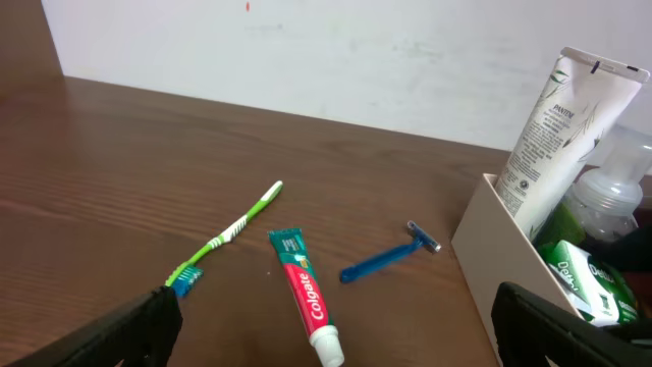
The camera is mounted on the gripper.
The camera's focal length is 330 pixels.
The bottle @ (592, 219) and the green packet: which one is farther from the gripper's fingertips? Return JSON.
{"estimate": "bottle"}
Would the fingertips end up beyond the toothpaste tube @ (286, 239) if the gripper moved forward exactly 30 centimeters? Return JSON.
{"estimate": true}
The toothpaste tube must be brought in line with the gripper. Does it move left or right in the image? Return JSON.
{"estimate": "right"}
